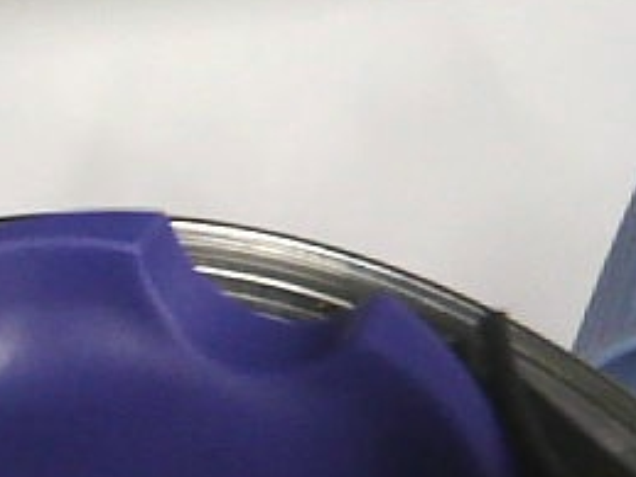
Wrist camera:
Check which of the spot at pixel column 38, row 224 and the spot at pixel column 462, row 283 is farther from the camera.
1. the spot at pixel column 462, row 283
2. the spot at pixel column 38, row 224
1
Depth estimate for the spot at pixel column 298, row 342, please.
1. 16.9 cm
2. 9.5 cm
2
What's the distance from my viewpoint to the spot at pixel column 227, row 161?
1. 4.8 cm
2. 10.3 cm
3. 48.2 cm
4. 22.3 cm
3
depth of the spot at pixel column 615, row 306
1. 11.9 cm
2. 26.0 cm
2
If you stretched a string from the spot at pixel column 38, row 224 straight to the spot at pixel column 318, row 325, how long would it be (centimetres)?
2.5 cm
